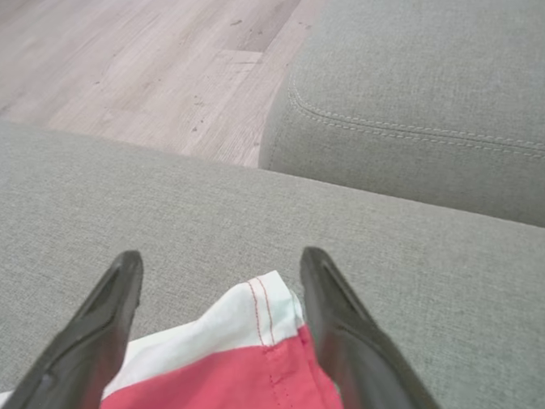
What's the camera's distance to pixel (466, 310)? Use centimeters. Reply in plain English.
=> 20.3 centimetres or so.
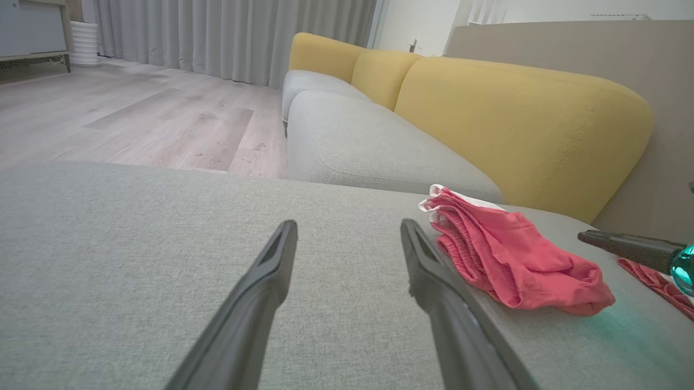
What's the camera's distance to pixel (69, 330)? Use centimeters. Reply in plain English.
=> 15.2 centimetres or so.
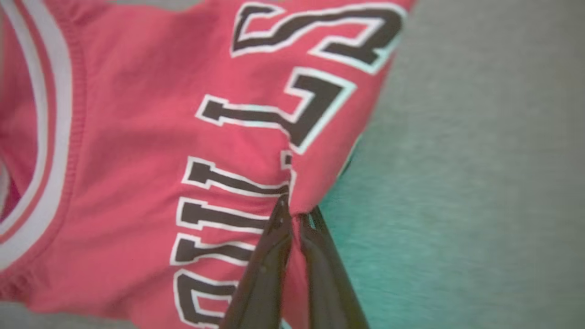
What's the camera's distance to pixel (391, 282)? Use centimeters. Reply in plain English.
=> 11.8 centimetres or so.
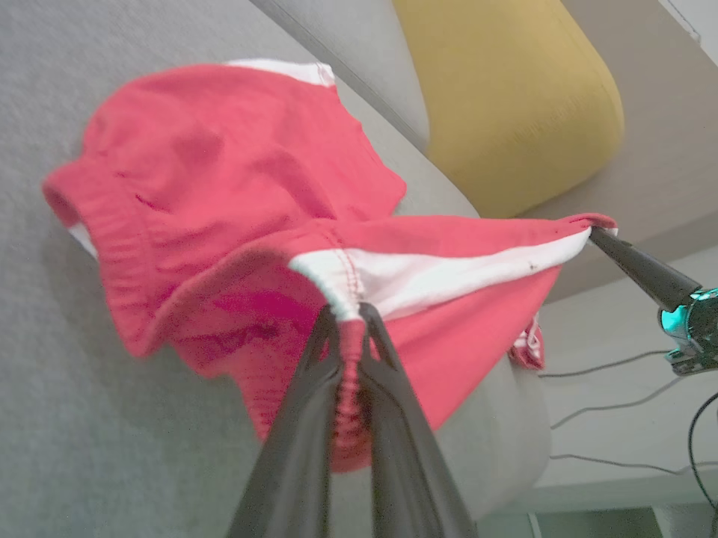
What's the camera's distance to pixel (107, 73)? Use centimeters. Reply in plain English.
=> 18.3 centimetres or so.
